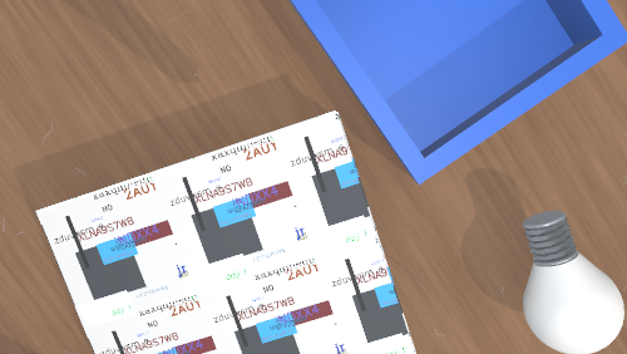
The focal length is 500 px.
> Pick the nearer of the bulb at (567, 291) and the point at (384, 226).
bulb at (567, 291)
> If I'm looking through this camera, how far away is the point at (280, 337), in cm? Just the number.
20.1
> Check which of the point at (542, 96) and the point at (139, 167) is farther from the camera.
point at (139, 167)
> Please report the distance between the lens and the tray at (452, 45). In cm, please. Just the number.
20.2
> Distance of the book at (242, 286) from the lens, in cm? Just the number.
20.0
